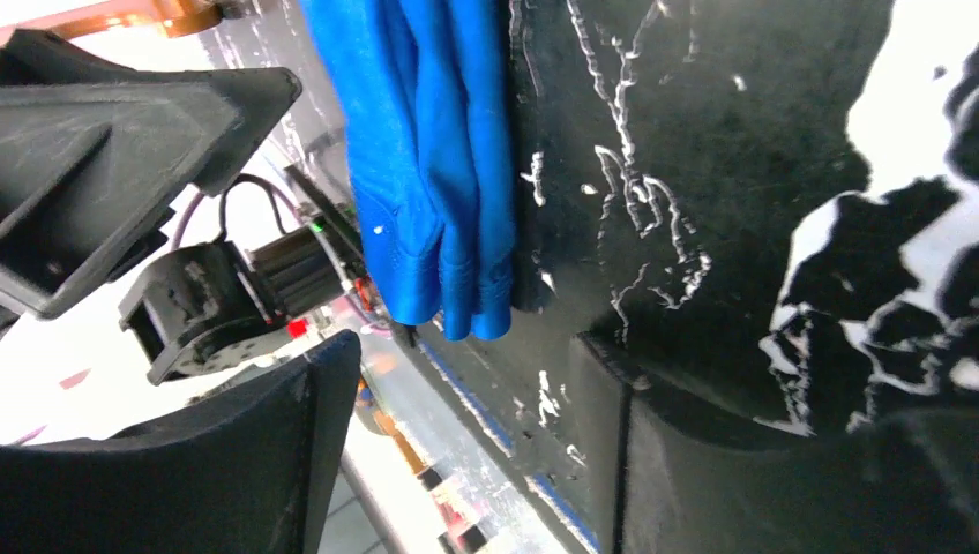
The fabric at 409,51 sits 0.08 metres from the gripper's fingertips.
